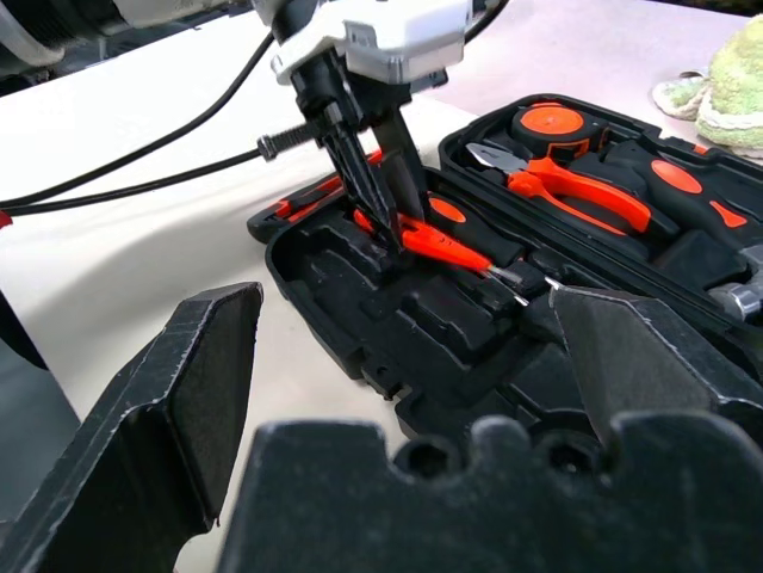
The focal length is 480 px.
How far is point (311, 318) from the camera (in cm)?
25.1
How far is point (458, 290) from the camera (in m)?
0.264
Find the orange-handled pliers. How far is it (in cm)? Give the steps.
Position in the image: (571, 191)
Edges: (466, 147), (676, 235)
Span in pixels = √((676 − 466)² + (235 − 147)²) = 228 px
True span ≈ 14.7 cm
Distance = focal length × true span ÷ span in pixels = 480 × 14.7 ÷ 228 = 30.9 cm
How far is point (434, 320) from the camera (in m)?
0.247
